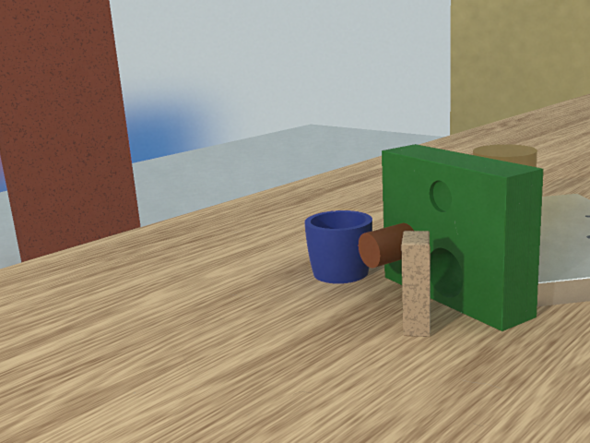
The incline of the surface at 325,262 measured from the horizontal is 83 degrees.
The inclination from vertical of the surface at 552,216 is 90 degrees.
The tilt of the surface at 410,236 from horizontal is 0 degrees.
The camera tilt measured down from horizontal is 17 degrees.
